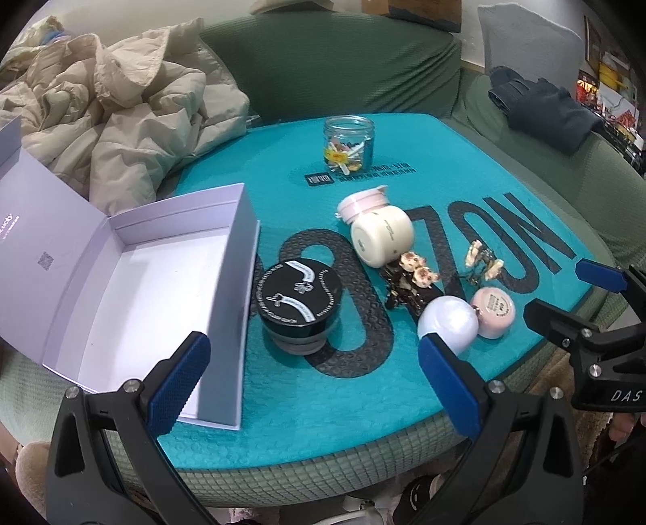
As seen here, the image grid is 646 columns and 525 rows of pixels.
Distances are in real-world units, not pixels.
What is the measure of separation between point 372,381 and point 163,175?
17.68 inches

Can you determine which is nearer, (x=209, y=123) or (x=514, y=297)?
(x=514, y=297)

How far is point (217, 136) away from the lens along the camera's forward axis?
1.454ft

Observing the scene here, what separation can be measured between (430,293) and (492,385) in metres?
0.132

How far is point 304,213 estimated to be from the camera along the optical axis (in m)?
0.303

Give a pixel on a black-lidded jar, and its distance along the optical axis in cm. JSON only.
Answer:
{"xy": [300, 304], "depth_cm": 17.0}

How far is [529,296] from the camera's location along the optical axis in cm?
19.9

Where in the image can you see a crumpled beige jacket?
(120, 108)

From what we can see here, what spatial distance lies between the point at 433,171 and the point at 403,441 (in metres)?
0.382

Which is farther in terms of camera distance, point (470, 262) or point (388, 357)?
point (470, 262)

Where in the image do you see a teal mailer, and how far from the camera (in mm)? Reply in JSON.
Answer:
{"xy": [444, 170], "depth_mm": 369}

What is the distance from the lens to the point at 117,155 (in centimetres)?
27.8

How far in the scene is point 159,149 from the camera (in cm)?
33.1

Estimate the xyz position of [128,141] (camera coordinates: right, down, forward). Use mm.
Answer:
(-310, -195, 287)

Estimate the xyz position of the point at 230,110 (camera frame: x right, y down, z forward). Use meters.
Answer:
(-0.185, -0.321, 0.441)

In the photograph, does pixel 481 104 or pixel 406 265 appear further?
pixel 481 104

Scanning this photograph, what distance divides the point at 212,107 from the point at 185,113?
0.099 metres

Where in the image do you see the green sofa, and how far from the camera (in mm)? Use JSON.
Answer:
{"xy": [343, 65], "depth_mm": 498}

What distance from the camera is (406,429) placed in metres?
0.147

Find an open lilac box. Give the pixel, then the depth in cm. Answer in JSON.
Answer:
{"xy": [133, 291], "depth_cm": 23.2}

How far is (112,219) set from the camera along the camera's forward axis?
0.835 ft

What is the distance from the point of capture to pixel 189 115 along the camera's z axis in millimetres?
372

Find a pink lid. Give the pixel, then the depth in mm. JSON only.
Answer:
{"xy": [363, 201], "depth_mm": 235}
